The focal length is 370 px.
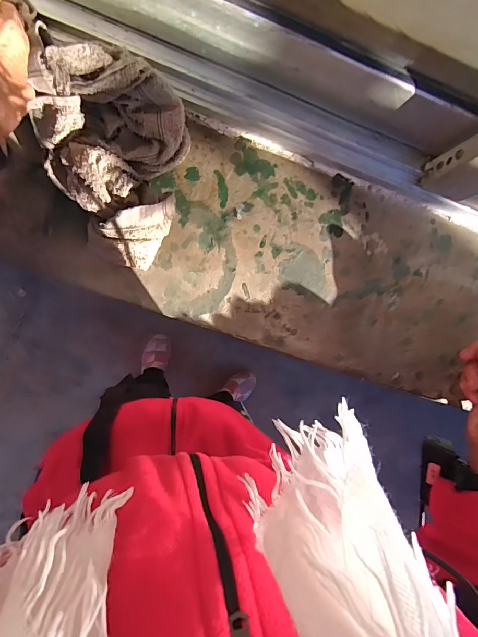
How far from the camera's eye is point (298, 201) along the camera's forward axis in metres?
0.382

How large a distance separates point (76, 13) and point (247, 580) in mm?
451

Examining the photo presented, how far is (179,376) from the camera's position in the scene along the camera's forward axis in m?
1.455

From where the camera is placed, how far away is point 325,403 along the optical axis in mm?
1349

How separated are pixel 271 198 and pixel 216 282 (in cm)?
10.5

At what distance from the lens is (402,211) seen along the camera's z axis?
0.397 metres

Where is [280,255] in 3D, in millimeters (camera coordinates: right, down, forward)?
(44, -68, 385)

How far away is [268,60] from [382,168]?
153 millimetres

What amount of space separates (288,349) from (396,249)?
0.163 meters

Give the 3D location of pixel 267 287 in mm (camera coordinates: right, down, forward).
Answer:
(31, -34, 385)

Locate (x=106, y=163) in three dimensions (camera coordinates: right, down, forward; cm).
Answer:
(-11.9, -13.9, 31.7)

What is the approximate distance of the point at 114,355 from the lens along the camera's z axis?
130.3 cm

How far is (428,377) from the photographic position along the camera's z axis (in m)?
0.425

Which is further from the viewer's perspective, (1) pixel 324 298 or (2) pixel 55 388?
(2) pixel 55 388

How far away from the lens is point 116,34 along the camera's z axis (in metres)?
0.319

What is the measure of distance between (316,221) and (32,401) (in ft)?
4.049

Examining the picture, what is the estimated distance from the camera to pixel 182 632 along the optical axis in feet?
0.548

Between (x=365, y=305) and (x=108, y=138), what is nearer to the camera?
(x=108, y=138)

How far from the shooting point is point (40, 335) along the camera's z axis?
1.246 metres

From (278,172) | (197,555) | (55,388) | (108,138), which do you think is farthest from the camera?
(55,388)

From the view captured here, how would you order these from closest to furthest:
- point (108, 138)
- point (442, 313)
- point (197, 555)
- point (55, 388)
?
point (197, 555)
point (108, 138)
point (442, 313)
point (55, 388)

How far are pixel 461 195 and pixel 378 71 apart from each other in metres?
0.155

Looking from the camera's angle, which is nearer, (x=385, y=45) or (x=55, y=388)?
(x=385, y=45)
